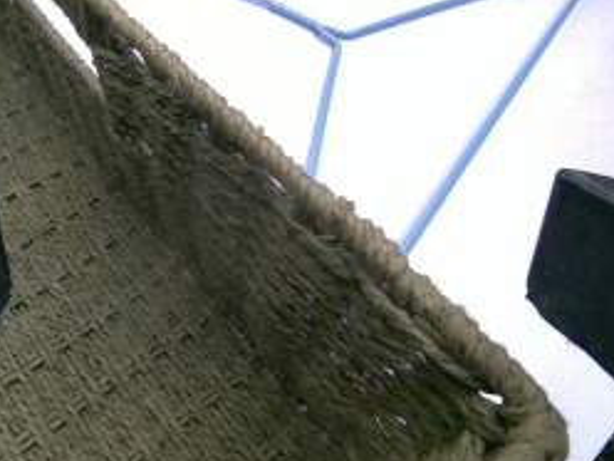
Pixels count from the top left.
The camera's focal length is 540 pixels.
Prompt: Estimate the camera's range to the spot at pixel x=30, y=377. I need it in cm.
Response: 19.0 cm.

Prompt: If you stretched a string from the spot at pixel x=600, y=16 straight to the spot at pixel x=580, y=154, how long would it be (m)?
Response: 0.145 m.

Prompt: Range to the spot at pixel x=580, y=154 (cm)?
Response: 31.8 cm.

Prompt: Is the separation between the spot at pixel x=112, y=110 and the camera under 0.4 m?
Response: Yep.

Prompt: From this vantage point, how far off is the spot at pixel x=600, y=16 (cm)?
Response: 40.1 cm.

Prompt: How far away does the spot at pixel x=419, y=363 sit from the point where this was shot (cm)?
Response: 11.3 cm.

